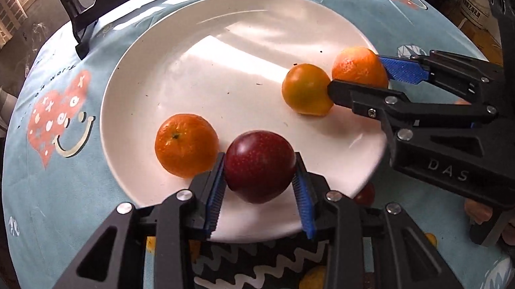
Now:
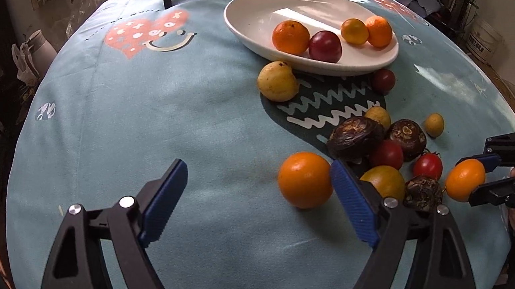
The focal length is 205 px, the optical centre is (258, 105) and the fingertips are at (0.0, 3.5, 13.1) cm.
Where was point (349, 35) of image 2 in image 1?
[298, 105]
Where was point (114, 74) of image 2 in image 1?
[40, 194]
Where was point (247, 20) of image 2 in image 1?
[144, 86]
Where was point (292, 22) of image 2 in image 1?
[178, 130]
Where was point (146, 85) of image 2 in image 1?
[63, 215]
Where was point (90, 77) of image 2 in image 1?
[27, 192]
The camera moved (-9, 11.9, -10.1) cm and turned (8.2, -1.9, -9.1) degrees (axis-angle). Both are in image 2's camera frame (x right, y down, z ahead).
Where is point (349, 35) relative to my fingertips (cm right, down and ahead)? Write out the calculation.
Same point in image 1: (298, 105)
Lens distortion: too large to triangulate
Depth ≈ 24.7 cm
Right of the camera ≈ 12.3 cm
Down from the camera ≈ -9.5 cm
From the fingertips = (right, down, depth) - fingertips = (12.3, -9.5, 24.7) - (0.0, 3.5, 13.1) = (12.3, -13.0, 11.6) cm
Between the fingers? no
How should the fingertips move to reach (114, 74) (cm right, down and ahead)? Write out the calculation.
Same point in image 1: (40, 194)
Lens distortion: too large to triangulate
Depth ≈ 21.1 cm
Right of the camera ≈ -18.3 cm
Down from the camera ≈ -3.8 cm
From the fingertips = (right, down, depth) - fingertips = (-18.3, -3.8, 21.1) - (0.0, 3.5, 13.1) = (-18.3, -7.3, 8.0) cm
Between the fingers? no
